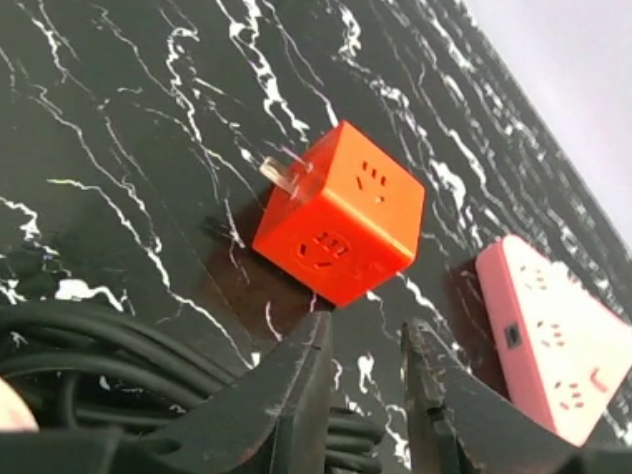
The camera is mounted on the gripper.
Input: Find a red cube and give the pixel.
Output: x=343, y=215
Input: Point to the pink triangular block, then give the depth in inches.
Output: x=557, y=340, 16.4 inches
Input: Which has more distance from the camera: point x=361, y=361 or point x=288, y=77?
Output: Point x=288, y=77
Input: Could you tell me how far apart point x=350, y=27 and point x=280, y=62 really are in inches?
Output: 4.4 inches
